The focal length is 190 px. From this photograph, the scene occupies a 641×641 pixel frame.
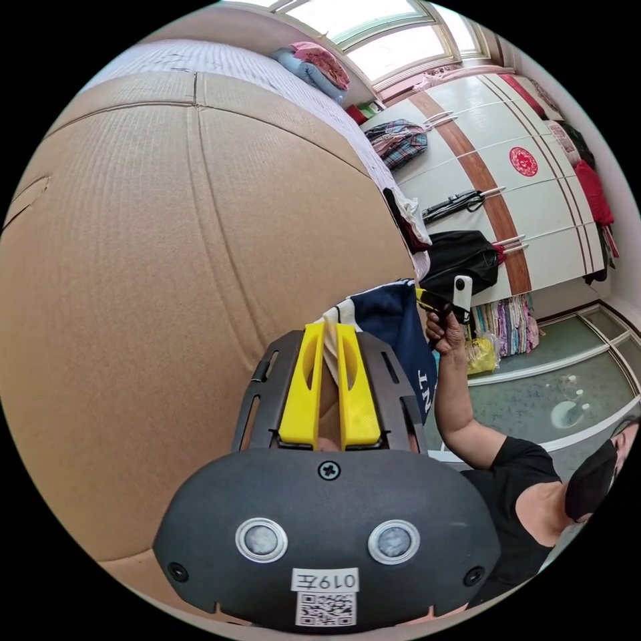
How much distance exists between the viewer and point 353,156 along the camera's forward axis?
0.647 meters

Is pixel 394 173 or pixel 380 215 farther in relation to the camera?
pixel 394 173

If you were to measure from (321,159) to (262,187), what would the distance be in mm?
313

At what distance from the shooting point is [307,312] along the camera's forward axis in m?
0.247

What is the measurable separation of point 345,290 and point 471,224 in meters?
2.320

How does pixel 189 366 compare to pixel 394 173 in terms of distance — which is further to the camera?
pixel 394 173

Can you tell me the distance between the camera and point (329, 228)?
334mm

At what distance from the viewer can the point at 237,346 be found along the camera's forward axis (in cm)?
17.0

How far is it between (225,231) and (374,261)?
0.372m

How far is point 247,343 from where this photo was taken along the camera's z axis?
17.9 centimetres

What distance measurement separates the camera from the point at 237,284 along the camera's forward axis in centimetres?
18.2

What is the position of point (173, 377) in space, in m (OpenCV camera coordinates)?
(-0.125, 0.044, 0.122)

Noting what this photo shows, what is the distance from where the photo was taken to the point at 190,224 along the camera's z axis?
0.150 m

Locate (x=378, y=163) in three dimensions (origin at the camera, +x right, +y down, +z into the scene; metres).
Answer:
(0.431, -1.271, 1.121)

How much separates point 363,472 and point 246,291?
0.189 metres

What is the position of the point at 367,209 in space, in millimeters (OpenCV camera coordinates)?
(139, -367, 531)

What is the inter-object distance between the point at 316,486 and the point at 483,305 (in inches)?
106.21

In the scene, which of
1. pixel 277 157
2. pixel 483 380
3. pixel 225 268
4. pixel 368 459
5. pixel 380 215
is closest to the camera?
pixel 368 459

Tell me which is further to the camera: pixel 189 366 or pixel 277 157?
pixel 277 157

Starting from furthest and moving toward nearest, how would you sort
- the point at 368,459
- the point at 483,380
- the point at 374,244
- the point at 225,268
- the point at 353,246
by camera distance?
1. the point at 483,380
2. the point at 374,244
3. the point at 353,246
4. the point at 225,268
5. the point at 368,459

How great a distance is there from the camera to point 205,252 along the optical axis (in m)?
0.160

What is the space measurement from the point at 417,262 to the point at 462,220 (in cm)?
151.8

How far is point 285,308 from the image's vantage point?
0.729 ft
